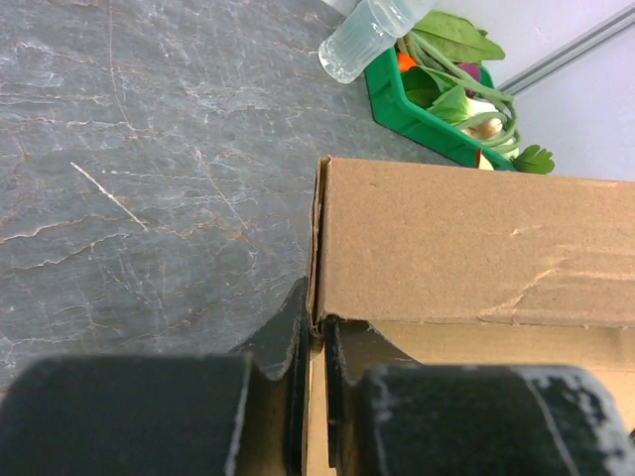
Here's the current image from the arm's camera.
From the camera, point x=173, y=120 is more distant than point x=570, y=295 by 9.6 in.
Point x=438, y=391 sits 1.3 in from the camera.
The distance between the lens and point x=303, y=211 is 16.1 in.
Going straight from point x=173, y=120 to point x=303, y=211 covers 5.9 in.
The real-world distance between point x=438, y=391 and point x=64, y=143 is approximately 12.7 in.
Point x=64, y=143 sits 10.9 in from the camera.
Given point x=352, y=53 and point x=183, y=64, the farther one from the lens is point x=352, y=53.
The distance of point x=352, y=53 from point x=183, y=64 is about 9.0 in.
